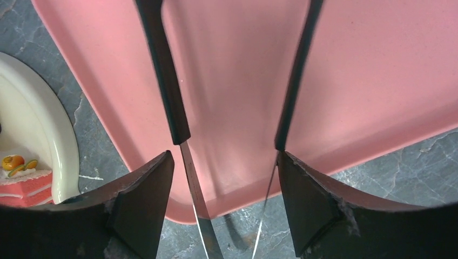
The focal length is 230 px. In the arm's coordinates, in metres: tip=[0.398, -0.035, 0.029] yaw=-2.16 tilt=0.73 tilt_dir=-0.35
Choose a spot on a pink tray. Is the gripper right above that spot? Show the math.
Pink tray: at (377, 103)
Spot straight below the gripper: (230, 149)
Gap right in the picture ≈ 0.091 m
Gap up in the picture ≈ 0.035 m
Picture right, in the arm's axes = (cos(yaw), sin(yaw)) = (cos(-2.16), sin(-2.16)) = (-0.556, -0.831)
Picture up, in the arm's axes = (-sin(yaw), cos(yaw)) = (0.831, -0.556)
Move = gap right × picture right + gap up × picture up = 0.091 × (-0.556, -0.831) + 0.035 × (0.831, -0.556) = (-0.022, -0.095) m
New position = tip + move = (0.398, -0.035) + (-0.022, -0.095) = (0.376, -0.130) m
Distance to move = √((-0.022)² + (-0.095)²) = 0.098 m
Lined up (within 0.02 m)? 0.098 ≥ 0.02, so no
